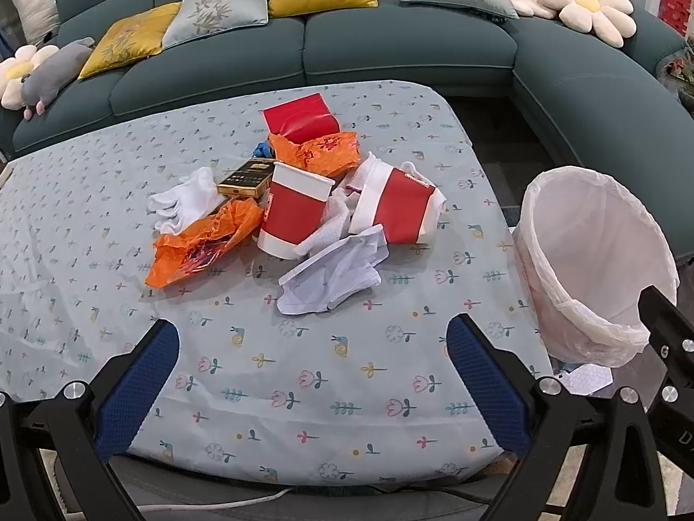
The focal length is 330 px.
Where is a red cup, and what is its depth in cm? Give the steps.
Location: (298, 194)
Edges: (276, 256), (305, 171)
Size in pixels = sqrt((305 - 276)**2 + (256 - 171)**2) = 90 px
True size ~ 8.5 cm
Distance from the camera = focal length * true size / size in pixels = 330 * 8.5 / 90 = 31.2 cm
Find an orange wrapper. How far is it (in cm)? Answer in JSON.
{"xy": [182, 254], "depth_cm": 35.0}
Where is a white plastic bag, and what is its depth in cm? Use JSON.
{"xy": [592, 247], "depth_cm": 36.7}
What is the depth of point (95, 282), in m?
0.354
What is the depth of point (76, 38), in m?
1.211
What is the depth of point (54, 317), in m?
0.324
